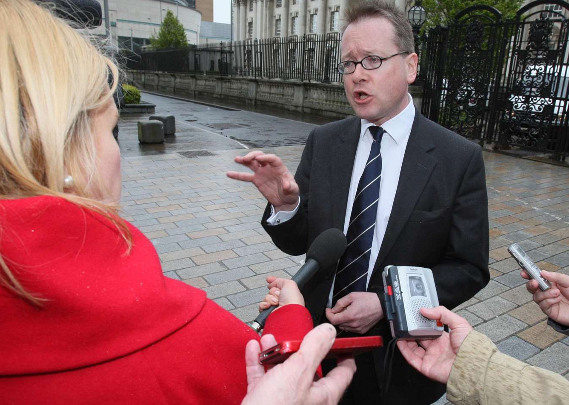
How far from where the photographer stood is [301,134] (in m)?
13.8

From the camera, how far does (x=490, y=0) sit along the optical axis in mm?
20048

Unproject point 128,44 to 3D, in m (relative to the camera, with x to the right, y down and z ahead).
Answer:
(-20.38, -20.52, 61.11)

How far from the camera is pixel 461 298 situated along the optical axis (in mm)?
1941

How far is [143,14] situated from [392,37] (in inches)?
3025

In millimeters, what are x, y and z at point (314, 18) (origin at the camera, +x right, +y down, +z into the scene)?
(4054, -24970, 63449)

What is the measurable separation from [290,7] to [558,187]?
214ft

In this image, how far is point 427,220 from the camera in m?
1.90

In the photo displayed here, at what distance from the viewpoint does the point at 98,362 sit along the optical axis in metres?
0.92

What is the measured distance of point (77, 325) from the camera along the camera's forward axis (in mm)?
889

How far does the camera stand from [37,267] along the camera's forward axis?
0.85m

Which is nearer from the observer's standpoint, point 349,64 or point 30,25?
point 30,25

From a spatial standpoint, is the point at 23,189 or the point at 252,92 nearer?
the point at 23,189

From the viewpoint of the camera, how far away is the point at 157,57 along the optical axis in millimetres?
38227

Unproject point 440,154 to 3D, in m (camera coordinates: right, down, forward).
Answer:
(0.66, -0.20, 1.97)

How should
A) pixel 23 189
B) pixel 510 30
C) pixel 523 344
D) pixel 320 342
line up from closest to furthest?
pixel 23 189
pixel 320 342
pixel 523 344
pixel 510 30

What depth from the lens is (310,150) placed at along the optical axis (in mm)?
2315

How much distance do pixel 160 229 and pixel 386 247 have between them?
13.9 feet

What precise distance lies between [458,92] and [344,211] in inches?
449

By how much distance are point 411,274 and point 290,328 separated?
513mm

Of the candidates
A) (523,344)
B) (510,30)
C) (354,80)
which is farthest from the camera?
(510,30)

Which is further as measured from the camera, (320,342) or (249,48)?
(249,48)

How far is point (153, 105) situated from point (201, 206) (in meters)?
14.1
